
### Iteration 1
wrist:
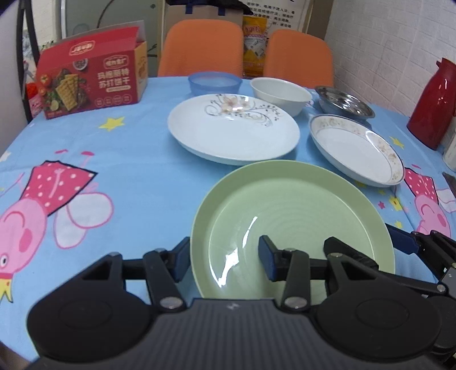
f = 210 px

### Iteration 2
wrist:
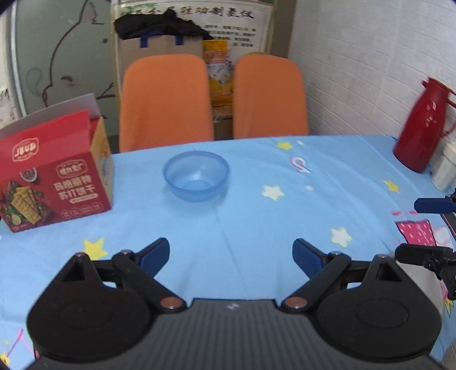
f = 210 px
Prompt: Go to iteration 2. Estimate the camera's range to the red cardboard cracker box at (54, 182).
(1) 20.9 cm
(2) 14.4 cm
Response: (1)

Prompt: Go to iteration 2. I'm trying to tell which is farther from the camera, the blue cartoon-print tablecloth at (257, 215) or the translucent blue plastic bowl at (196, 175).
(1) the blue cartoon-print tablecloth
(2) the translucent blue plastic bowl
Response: (2)

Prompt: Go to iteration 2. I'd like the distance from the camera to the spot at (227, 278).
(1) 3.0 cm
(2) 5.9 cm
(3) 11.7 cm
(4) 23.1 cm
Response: (4)

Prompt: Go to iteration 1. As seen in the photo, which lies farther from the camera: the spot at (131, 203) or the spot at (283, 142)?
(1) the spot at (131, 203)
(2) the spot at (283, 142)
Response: (2)

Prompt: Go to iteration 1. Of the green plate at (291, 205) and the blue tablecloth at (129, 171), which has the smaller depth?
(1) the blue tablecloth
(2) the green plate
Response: (2)

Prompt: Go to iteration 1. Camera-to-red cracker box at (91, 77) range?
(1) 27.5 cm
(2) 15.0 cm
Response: (1)

